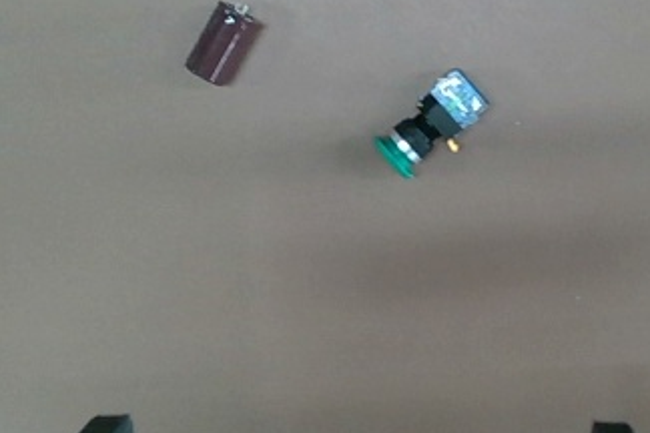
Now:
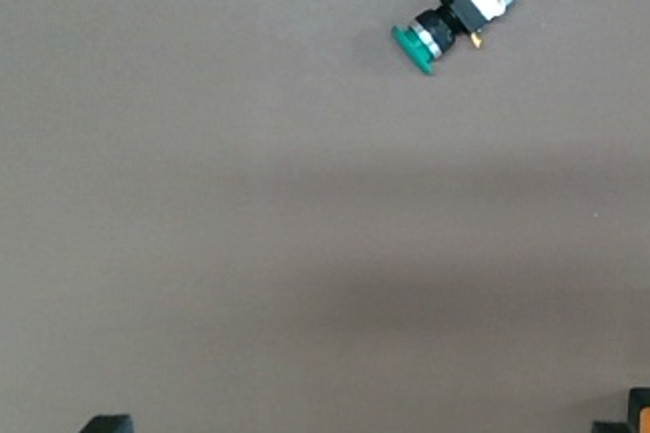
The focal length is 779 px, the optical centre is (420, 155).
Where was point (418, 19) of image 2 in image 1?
[396, 128]
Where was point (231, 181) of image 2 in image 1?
[232, 283]
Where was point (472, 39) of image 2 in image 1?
[449, 144]
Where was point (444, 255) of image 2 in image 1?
[436, 343]
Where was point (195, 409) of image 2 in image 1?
out of view
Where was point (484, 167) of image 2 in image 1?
[469, 259]
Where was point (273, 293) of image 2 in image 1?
[277, 385]
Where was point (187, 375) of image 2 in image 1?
out of view
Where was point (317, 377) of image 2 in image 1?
out of view
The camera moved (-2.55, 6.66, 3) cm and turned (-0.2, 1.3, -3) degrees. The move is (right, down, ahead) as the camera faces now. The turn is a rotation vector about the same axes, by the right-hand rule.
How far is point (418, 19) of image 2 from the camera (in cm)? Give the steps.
Same point in image 1: (396, 128)
Lens distortion: small
Without the rotation = (396, 128) rotated by (0.2, -1.3, 3) degrees = (380, 124)
Parallax in y = 124 - 19 = 105 px
Pixels from centre = 124 - 155 = -31 px
Depth = (focal length * move down - pixels from centre * move ahead) / parallax = (779 * 6.66 - (-31) * 3) / 105 = (5188.14 - (-93)) / 105 = 5281.14 / 105 = 50.3 cm
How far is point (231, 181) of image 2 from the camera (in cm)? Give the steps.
Same point in image 1: (232, 283)
Lens distortion: small
Without the rotation = (232, 283) rotated by (0.2, -1.3, 3) degrees = (207, 270)
Parallax in y = 270 - 181 = 89 px
Pixels from centre = 270 - 155 = 115 px
Depth = (focal length * move down - pixels from centre * move ahead) / parallax = (779 * 6.66 - 115 * 3) / 89 = (5188.14 - 345) / 89 = 4843.14 / 89 = 54.4 cm
